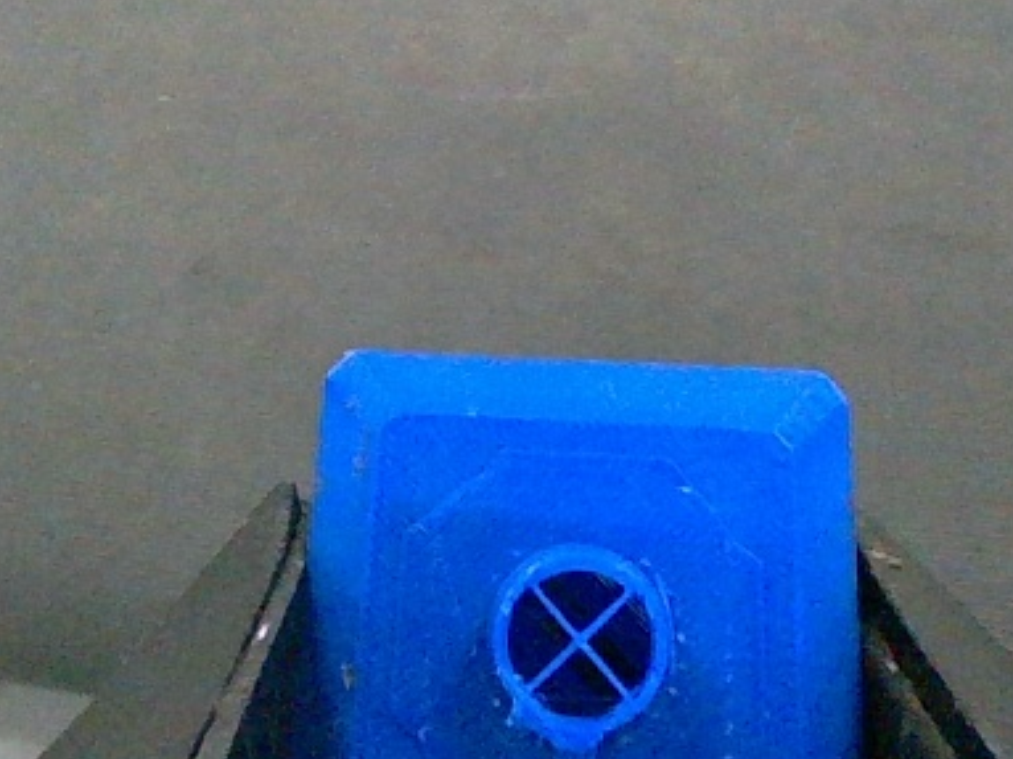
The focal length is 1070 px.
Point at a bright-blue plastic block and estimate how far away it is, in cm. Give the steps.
Pixel: (580, 564)
Edges: (316, 609), (855, 609)
Span in the image = 855 − 316 = 539 px
True span ≈ 4.0 cm
Depth = focal length × true span ÷ span in the image = 1070 × 4.0 ÷ 539 = 7.9 cm
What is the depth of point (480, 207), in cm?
45.2
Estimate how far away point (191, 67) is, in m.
0.536
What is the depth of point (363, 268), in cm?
43.4
